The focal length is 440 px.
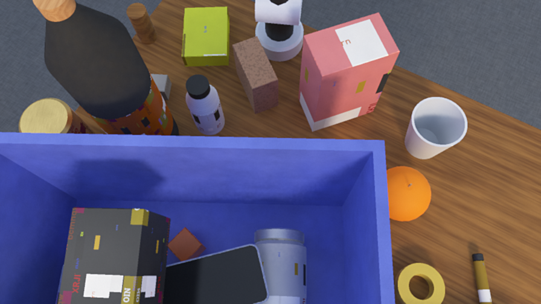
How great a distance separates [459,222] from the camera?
61.4 centimetres

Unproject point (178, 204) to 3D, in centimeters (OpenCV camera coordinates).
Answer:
(-13.0, 7.4, 62.8)

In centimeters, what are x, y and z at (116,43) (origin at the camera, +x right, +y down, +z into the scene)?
(-15.1, -10.7, 43.5)

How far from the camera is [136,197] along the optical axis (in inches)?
24.09

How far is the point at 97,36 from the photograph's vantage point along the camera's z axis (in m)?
0.417

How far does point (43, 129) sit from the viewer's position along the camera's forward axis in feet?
1.778

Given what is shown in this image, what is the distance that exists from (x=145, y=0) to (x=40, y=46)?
1.249 ft

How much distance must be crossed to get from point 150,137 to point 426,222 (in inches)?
15.63

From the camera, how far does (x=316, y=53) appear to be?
0.525 m

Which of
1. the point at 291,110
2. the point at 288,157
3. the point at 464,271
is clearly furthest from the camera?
the point at 291,110

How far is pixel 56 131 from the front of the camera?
1.774 feet

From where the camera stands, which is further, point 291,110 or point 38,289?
point 291,110

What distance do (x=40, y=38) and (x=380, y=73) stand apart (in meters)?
1.325

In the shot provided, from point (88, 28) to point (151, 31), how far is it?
0.308 m

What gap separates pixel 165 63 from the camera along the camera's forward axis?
0.714 meters

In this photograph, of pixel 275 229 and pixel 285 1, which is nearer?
pixel 275 229

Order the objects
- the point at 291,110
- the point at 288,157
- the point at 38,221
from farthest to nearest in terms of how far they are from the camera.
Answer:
the point at 291,110 > the point at 38,221 > the point at 288,157

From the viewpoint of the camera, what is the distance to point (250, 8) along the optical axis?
74.9 cm

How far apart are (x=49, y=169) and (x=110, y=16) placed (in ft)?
0.614

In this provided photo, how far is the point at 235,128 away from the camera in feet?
2.201

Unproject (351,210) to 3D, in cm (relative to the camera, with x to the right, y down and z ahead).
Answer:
(9.9, 7.1, 53.9)

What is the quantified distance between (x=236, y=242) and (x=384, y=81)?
0.969 feet
